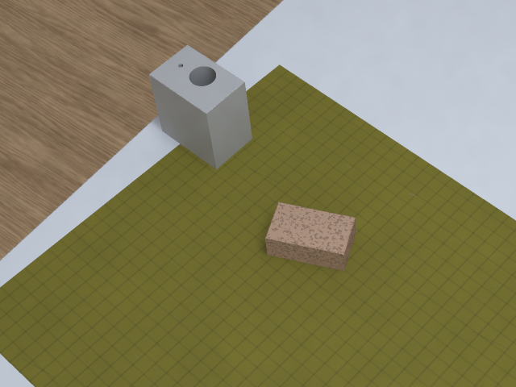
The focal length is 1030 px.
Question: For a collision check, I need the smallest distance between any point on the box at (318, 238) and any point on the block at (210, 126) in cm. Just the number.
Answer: 7.9

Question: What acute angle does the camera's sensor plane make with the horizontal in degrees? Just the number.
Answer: 37

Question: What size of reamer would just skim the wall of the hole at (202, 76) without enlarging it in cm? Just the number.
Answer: 2.3

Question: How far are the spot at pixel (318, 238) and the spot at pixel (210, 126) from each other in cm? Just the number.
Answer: 13.2

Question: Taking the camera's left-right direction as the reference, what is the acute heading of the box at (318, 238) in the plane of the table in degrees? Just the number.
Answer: 17

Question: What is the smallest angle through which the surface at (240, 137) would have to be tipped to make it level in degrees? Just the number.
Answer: 90

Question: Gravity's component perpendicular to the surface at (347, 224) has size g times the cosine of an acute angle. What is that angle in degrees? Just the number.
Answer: 1

